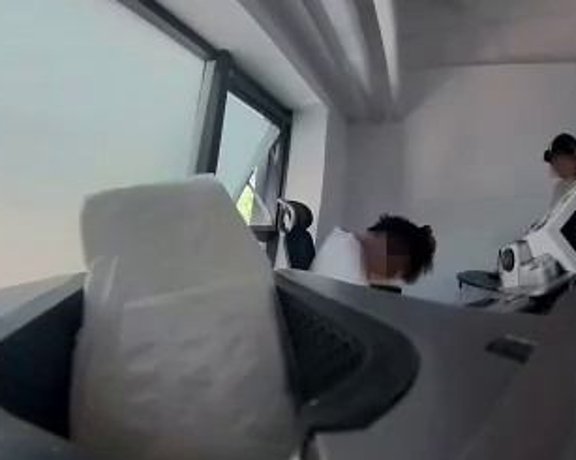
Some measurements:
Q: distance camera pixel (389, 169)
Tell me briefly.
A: Measured from the camera, pixel (389, 169) is 2621 millimeters away.
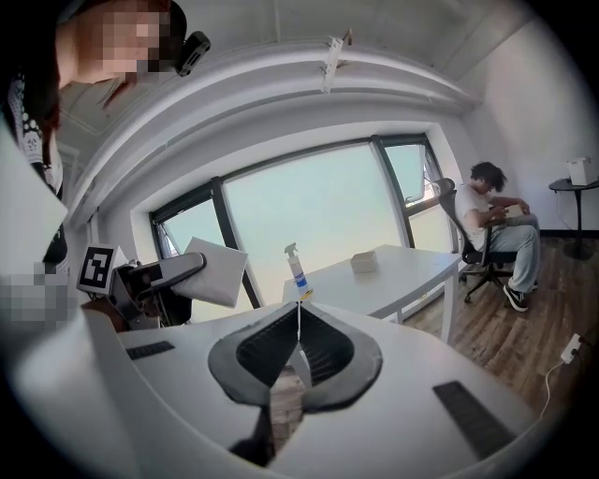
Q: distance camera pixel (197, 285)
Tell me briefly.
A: Measured from the camera, pixel (197, 285) is 160 millimeters away.
